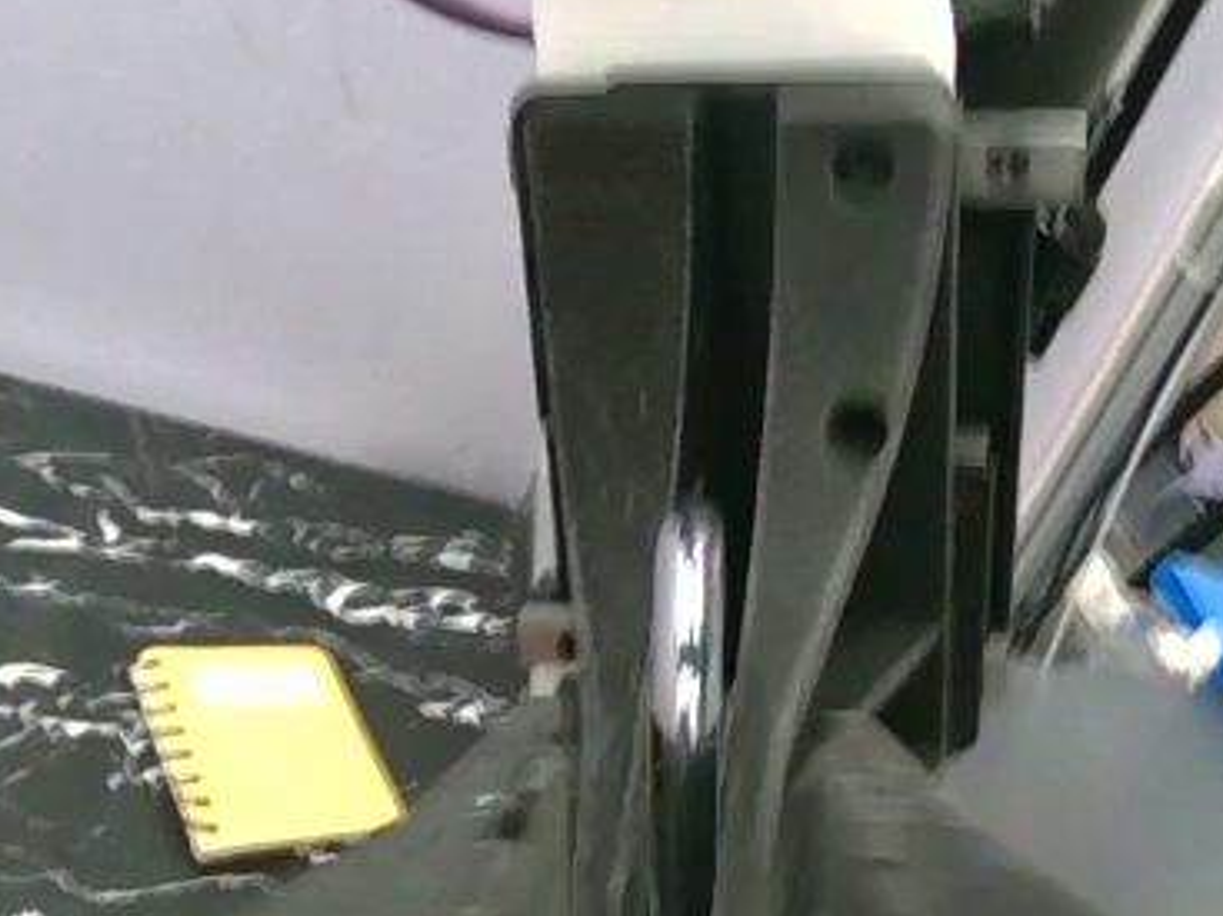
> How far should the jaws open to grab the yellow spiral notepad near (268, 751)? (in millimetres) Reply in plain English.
The span of the yellow spiral notepad near (268, 751) from edge to edge is 85 millimetres.
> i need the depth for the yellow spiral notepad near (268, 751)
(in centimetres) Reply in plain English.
The yellow spiral notepad near (268, 751) is at a depth of 56.5 centimetres.
